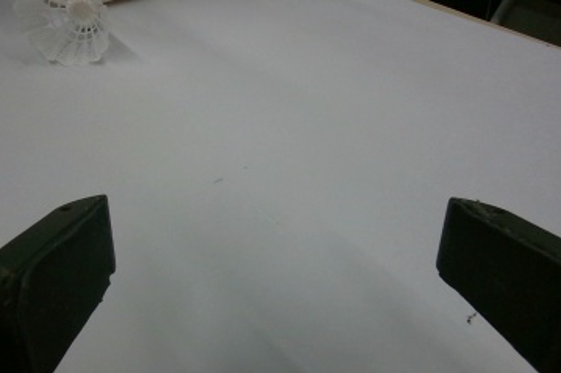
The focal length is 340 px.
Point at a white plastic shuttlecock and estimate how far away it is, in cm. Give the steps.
Pixel: (66, 28)
Endpoints: (27, 32), (108, 32)
Apparent span = 108 − 27 = 81 px
True span ≈ 6.0 cm
Depth = focal length × true span / apparent span = 340 × 6.0 / 81 = 25.2 cm
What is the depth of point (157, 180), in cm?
18.8
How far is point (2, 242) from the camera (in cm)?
15.5
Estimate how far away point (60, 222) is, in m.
0.070
